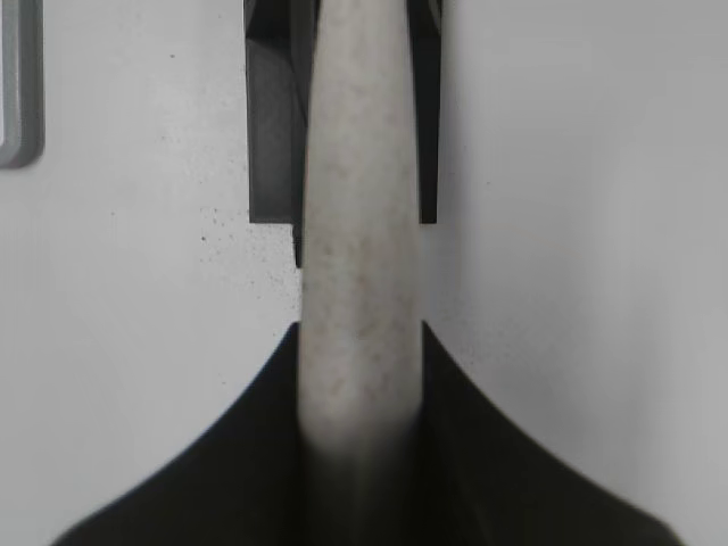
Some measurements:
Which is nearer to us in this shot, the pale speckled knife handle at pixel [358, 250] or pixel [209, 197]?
Looks like the pale speckled knife handle at pixel [358, 250].

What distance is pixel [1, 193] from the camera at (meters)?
0.231 m from the camera.

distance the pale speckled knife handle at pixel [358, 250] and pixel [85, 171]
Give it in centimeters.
The distance is about 18.6 cm.

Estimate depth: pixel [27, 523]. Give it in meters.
0.254 m.

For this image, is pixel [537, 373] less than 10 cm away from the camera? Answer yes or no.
no

